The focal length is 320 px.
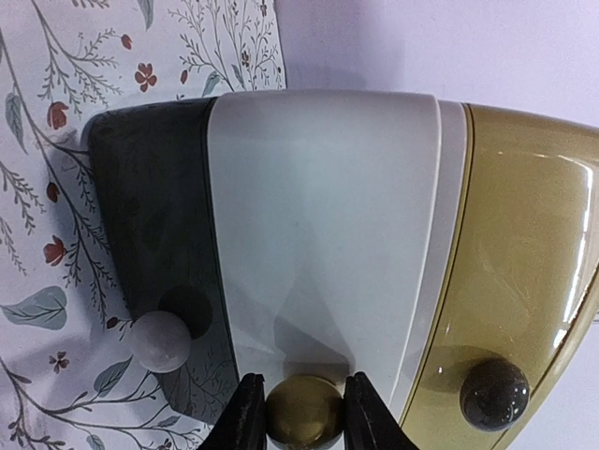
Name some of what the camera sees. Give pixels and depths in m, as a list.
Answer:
- white knob [161,340]: 0.121 m
- brass knob [304,417]: 0.079 m
- dark knob [493,394]: 0.090 m

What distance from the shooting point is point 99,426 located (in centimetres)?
12.1

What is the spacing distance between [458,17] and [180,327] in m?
0.375

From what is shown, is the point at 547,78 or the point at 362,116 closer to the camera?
the point at 362,116

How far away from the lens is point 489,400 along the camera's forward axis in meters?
0.089

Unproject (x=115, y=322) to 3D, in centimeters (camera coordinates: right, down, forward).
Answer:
(-9.6, 5.2, 14.1)

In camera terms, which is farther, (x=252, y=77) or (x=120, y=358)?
(x=252, y=77)

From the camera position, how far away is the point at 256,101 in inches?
3.52

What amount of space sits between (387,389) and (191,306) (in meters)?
0.090

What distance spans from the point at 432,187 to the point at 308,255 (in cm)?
4.2

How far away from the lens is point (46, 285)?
0.327ft

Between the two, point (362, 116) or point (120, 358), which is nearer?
point (362, 116)

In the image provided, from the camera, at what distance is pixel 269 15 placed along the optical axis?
28.9 cm

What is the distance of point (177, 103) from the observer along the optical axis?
4.19 inches

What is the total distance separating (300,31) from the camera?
320 millimetres

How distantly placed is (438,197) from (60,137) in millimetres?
141

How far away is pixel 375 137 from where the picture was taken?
8.2cm

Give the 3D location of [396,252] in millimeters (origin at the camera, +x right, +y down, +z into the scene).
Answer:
(29, 9, 92)
